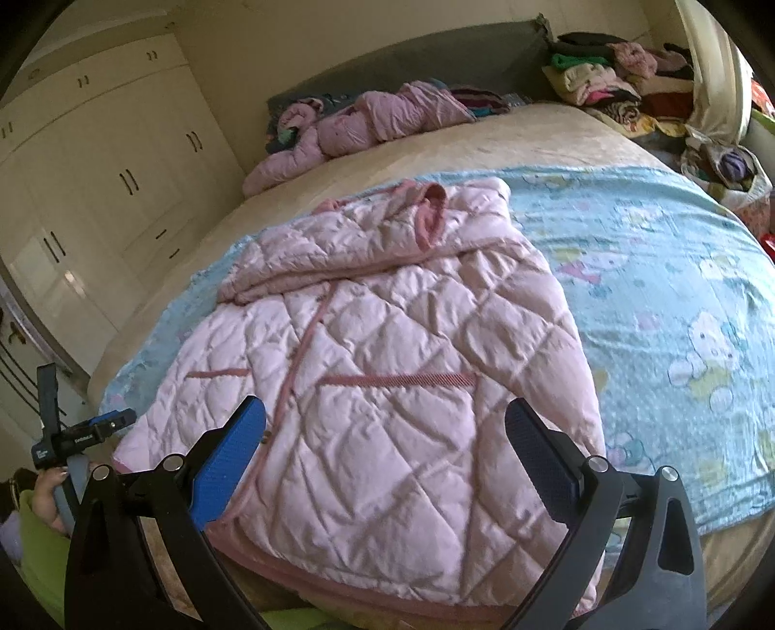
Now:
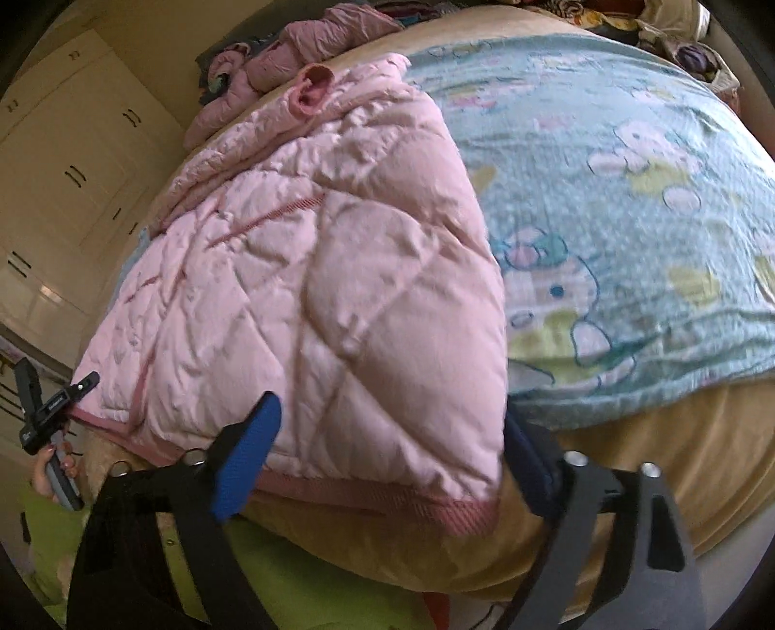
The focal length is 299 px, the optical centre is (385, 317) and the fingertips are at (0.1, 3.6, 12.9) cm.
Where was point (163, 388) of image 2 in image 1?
[295, 522]
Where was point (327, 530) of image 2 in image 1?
out of view
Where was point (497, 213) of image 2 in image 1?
[605, 418]
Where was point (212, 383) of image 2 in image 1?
[379, 539]
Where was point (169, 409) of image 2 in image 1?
[302, 541]
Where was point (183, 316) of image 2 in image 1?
[314, 455]
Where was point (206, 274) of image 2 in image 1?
[342, 418]
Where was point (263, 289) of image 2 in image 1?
[430, 466]
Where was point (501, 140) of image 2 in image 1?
[612, 341]
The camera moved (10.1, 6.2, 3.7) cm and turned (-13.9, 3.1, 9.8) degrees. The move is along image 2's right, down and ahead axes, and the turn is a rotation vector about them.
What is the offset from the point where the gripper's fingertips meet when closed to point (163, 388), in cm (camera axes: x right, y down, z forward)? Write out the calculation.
Same point in image 1: (295, 522)
Lens distortion: too large to triangulate
Depth ~ 16.0 cm
Right of the camera ~ -15.4 cm
Down from the camera ~ 4.9 cm
From the fingertips = (right, down, depth) - fingertips = (-15.4, 4.9, 16.0) - (0.1, 3.6, 12.9) = (-15.5, 1.3, 3.1) cm
Between the fingers? no
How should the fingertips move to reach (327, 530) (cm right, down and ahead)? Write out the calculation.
Same point in image 1: out of view, so can't triangulate
Depth ~ 13.6 cm
Right of the camera ~ -3.3 cm
Down from the camera ~ 12.2 cm
From the fingertips = (right, down, depth) - fingertips = (-3.3, 12.2, 13.6) - (0.1, 3.6, 12.9) = (-3.4, 8.6, 0.7) cm
Between the fingers? no
